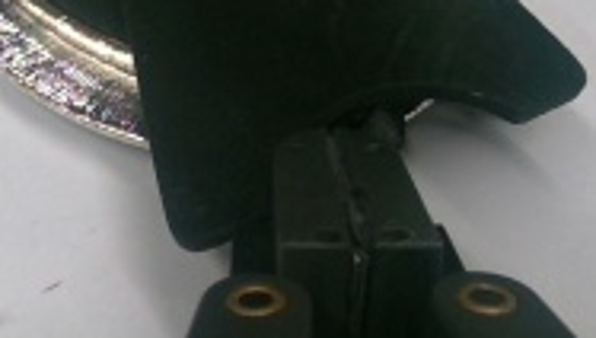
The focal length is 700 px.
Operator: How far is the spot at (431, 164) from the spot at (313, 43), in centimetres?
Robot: Approximately 3.0 centimetres.
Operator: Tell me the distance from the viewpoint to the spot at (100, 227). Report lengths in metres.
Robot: Approximately 0.113 metres.
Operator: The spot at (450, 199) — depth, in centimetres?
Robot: Approximately 12.0 centimetres.
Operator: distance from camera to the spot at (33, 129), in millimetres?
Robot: Approximately 121 millimetres.
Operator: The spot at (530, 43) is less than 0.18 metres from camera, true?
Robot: Yes.
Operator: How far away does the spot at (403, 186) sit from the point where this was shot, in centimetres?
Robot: Approximately 8.4 centimetres.
